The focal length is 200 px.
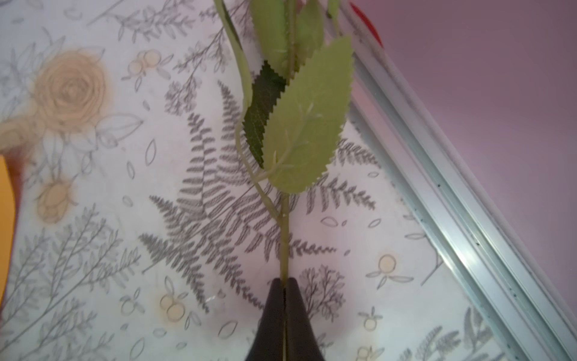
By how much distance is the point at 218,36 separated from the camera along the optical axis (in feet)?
0.370

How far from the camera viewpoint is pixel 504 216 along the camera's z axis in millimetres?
116

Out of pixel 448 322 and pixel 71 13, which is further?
pixel 71 13

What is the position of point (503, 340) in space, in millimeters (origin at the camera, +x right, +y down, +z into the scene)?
(104, 73, 96)

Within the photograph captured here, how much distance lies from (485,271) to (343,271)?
0.076 m

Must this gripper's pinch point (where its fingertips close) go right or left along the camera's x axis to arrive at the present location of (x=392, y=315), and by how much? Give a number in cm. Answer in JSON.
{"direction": "right", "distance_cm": 5.3}

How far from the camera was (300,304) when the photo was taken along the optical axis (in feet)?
0.250

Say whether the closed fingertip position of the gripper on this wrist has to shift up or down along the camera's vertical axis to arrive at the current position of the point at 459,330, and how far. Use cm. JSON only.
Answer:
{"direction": "down", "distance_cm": 1.8}

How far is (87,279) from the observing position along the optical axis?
4.04 inches

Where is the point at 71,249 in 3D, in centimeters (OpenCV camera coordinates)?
(-11.0, 3.6, 10.4)

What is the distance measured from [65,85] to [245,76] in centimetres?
10.1

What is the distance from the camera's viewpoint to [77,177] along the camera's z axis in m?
0.108

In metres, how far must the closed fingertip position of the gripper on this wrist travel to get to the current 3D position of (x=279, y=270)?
0.009

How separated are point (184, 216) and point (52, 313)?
0.079 meters

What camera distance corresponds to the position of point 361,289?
9.8cm

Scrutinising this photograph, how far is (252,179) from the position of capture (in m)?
0.105

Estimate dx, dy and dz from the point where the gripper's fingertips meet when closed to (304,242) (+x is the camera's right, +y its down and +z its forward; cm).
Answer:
(1.1, -1.9, 0.7)

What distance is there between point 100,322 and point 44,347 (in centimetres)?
3.0

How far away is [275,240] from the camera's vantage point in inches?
4.00

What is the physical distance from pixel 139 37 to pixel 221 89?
2.20 inches

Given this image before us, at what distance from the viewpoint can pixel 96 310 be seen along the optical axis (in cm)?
10.1

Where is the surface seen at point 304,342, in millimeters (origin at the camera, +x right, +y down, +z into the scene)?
(6, 46, 60)

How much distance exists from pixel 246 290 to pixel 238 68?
0.356 feet
